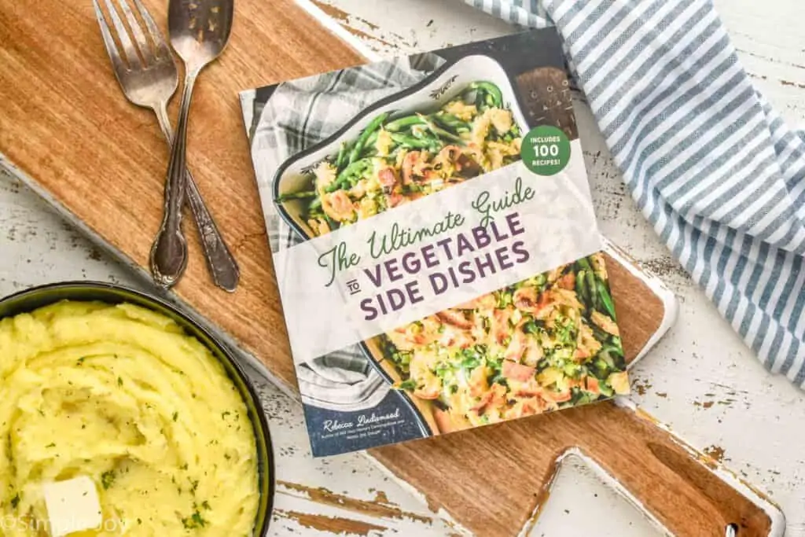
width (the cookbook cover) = 200 millimetres.
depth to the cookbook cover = 814 millimetres.
